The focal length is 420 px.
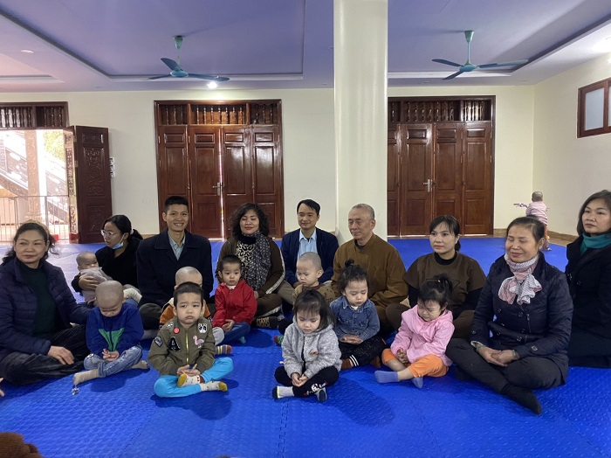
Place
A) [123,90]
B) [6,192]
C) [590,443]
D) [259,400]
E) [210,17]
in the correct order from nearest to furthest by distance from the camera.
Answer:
[590,443]
[259,400]
[210,17]
[123,90]
[6,192]

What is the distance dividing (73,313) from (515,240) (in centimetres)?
288

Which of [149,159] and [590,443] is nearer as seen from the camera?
[590,443]

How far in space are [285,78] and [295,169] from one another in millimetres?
2038

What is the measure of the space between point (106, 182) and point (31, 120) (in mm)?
2295

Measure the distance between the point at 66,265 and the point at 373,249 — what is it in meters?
5.61

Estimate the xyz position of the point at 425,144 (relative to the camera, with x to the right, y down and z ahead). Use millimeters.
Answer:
(2797, -1963, 9867)

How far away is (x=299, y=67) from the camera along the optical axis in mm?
8539

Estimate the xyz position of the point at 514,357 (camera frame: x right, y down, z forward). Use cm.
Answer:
(119, 73, 241)

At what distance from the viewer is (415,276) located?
10.2ft

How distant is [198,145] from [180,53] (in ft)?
8.17

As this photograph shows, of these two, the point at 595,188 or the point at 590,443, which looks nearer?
the point at 590,443

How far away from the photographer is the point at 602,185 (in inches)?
297

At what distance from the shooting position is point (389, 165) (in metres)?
9.80

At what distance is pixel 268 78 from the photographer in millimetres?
9078

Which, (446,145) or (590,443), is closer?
(590,443)

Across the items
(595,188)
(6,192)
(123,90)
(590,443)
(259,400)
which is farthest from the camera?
(6,192)

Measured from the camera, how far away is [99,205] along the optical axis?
9.59 m

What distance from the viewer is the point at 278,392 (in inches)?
92.5

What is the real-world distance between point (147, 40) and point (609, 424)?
749 cm

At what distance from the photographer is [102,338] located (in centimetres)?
274

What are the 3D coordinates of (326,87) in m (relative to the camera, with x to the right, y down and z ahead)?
(0.48, -3.31, 9.93)

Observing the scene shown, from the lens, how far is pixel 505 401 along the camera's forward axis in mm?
2303
